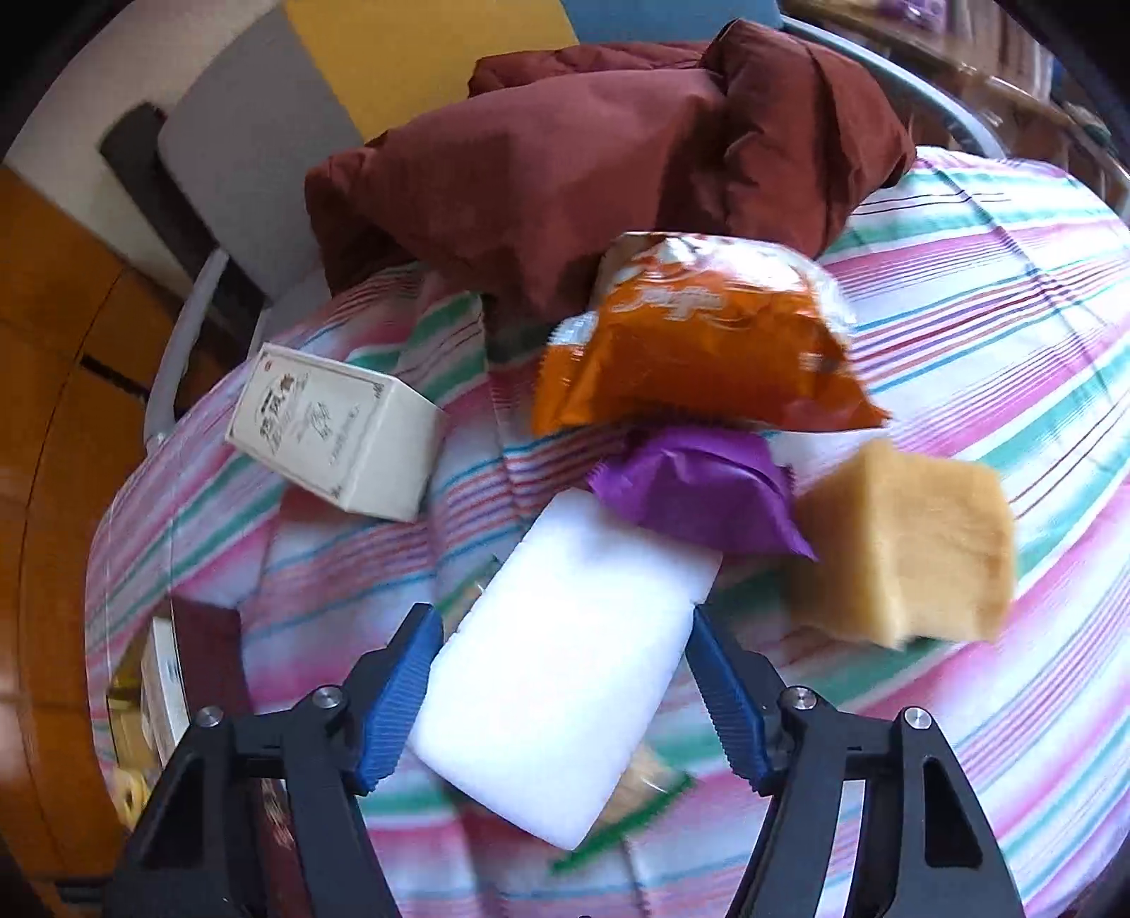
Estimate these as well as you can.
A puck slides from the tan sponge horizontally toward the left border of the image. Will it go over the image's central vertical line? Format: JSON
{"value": "yes"}
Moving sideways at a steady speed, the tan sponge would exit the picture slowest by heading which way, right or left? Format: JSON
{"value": "left"}
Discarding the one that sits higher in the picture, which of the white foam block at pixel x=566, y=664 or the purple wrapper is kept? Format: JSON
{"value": "the white foam block"}
